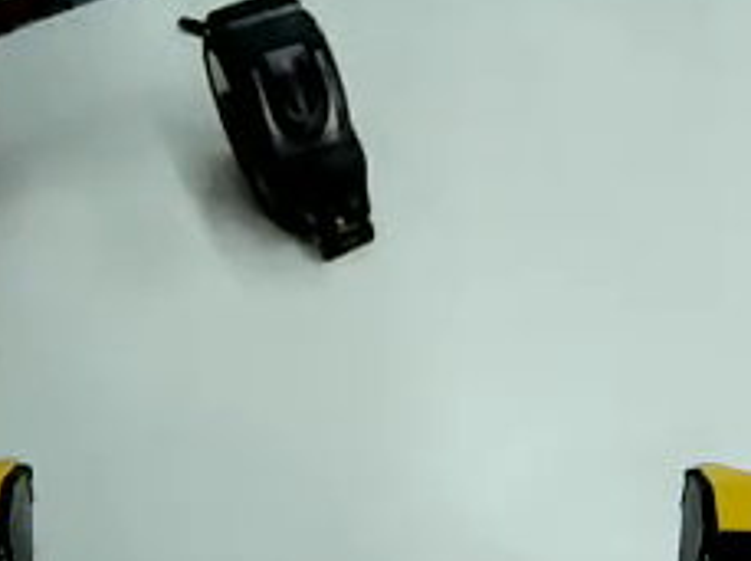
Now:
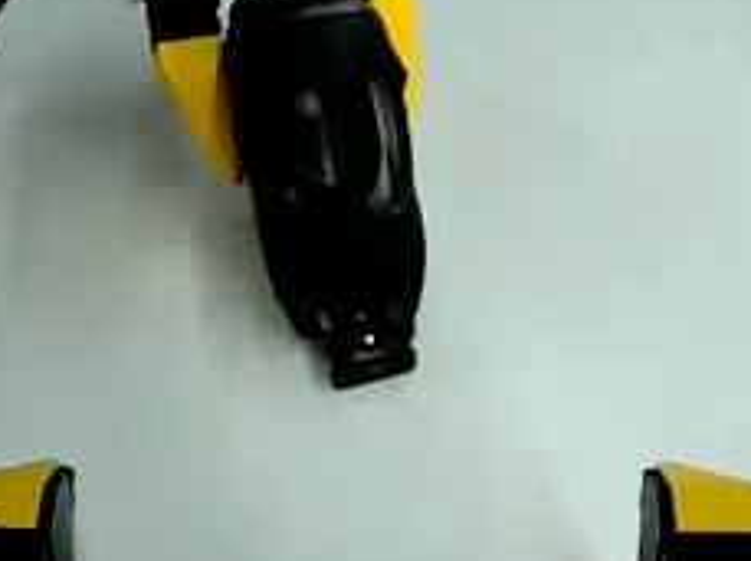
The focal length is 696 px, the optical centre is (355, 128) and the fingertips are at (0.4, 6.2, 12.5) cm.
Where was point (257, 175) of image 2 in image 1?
[239, 135]
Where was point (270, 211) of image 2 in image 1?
[254, 157]
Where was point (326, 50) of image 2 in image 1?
[281, 33]
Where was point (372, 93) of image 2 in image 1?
[317, 58]
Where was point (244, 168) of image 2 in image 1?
[233, 129]
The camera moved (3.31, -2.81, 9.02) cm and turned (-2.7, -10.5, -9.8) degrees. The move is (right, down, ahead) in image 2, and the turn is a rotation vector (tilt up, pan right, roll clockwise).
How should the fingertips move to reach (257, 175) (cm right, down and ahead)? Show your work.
Same point in image 1: (239, 135)
Lens distortion: small
Corrected for the turn = (239, 135) rotated by (2.7, 10.5, 9.8) degrees = (370, 94)
Disparity in x = 370 − 257 = 113 px
Pixels from centre = 370 − 355 = 15 px
Depth = (focal length × move right − pixels from centre × move ahead) ÷ disparity = (696 × 3.31 − 15 × 9.02) ÷ 113 = (2303.76 − 135.3) ÷ 113 = 2168.46 ÷ 113 = 19.2 cm
Right of the camera = (x − centre x) × depth ÷ focal length = (257 − 355) × 19.2 ÷ 696 = -2.7 cm
Down from the camera = (y − centre y) × depth ÷ focal length = (175 − 128) × 19.2 ÷ 696 = 1.3 cm
Offset = (right, down, depth) − fingertips = (-2.7, 1.3, 19.2) − (0.4, 6.2, 12.5) = (-3.1, -4.9, 6.7) cm
Between the fingers? no
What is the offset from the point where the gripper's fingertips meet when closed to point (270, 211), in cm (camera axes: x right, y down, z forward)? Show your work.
Same point in image 1: (254, 157)
Lens distortion: small
Corrected for the turn = (254, 157) rotated by (2.7, 10.5, 9.8) degrees = (381, 118)
Disparity in x = 381 − 270 = 111 px
Pixels from centre = 381 − 355 = 26 px
Depth = (focal length × move right − pixels from centre × move ahead) ÷ disparity = (696 × 3.31 − 26 × 9.02) ÷ 111 = (2303.76 − 234.52) ÷ 111 = 2069.24 ÷ 111 = 18.6 cm
Right of the camera = (x − centre x) × depth ÷ focal length = (270 − 355) × 18.6 ÷ 696 = -2.3 cm
Down from the camera = (y − centre y) × depth ÷ focal length = (211 − 128) × 18.6 ÷ 696 = 2.2 cm
Offset = (right, down, depth) − fingertips = (-2.3, 2.2, 18.6) − (0.4, 6.2, 12.5) = (-2.7, -4.0, 6.1) cm
Between the fingers? no
